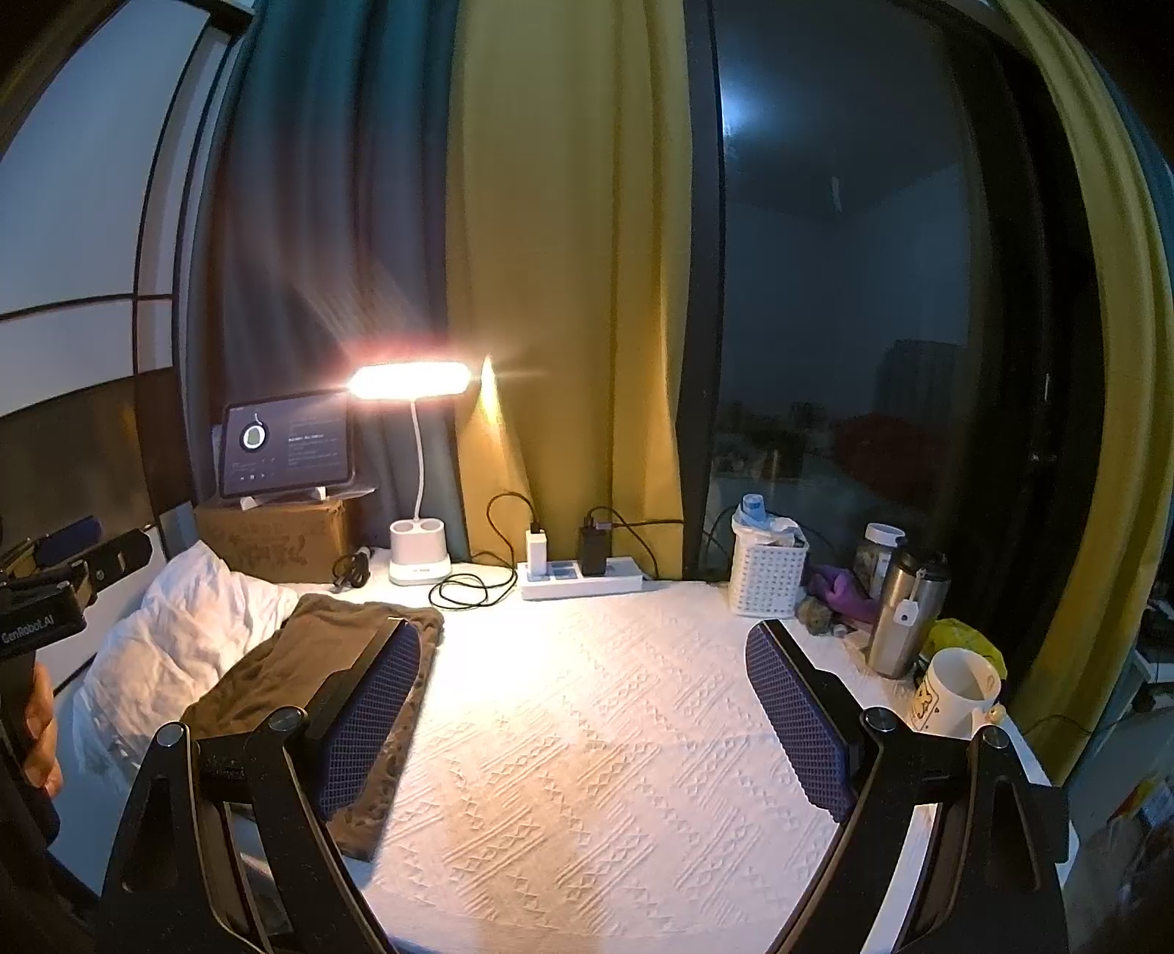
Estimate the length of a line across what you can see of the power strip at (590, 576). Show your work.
Real size ≈ 18.9 cm
Edges: (518, 581), (643, 574)
Size in the image = √((643 - 518)² + (581 - 574)²) = 125 px
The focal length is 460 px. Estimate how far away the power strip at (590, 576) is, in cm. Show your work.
Depth = focal length · real size / size in the image = 460 · 18.9 / 125 = 69.6 cm
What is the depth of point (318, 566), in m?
0.621
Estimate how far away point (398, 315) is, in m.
0.565
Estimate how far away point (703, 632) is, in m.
0.580
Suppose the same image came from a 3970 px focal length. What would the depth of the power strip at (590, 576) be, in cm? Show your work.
Depth = focal length · real size / size in the image = 3970 · 18.9 / 125 = 600.3 cm
